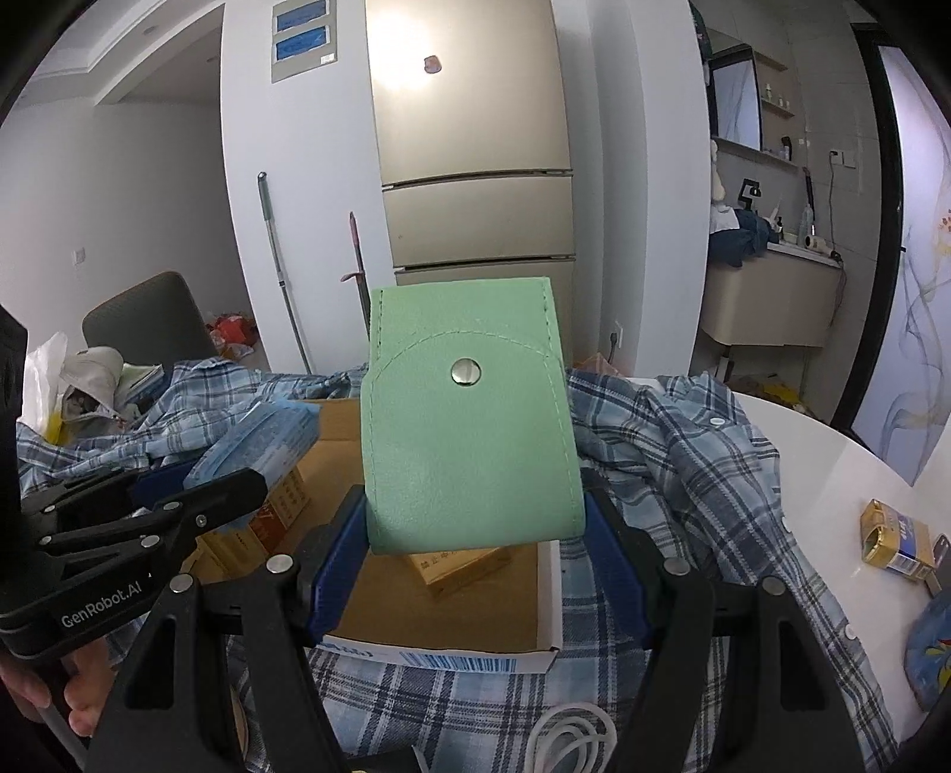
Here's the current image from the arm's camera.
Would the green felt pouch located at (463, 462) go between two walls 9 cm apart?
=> Yes
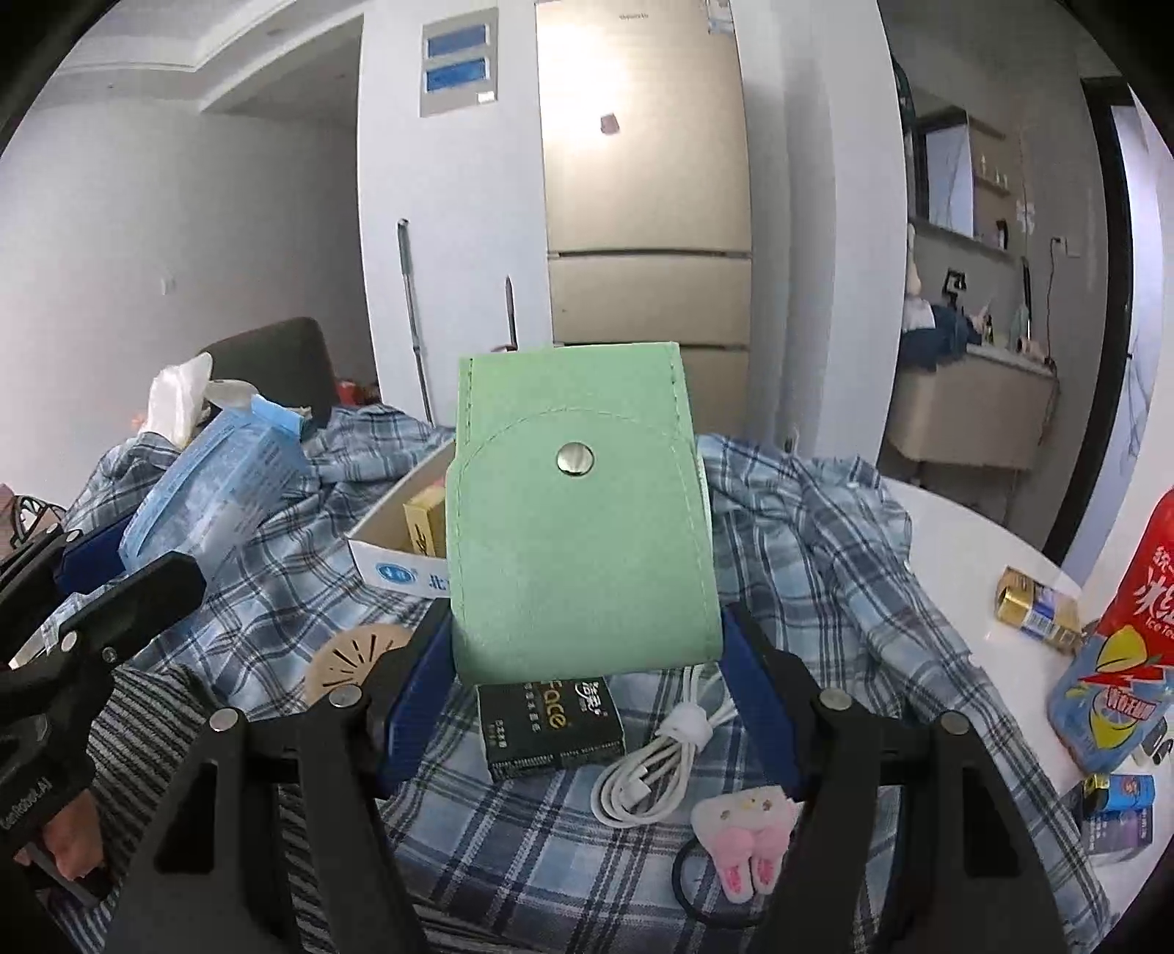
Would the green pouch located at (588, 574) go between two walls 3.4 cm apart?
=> No
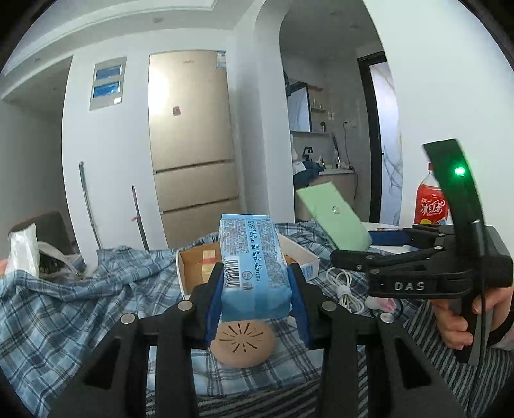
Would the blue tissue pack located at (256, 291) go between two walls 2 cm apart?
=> No
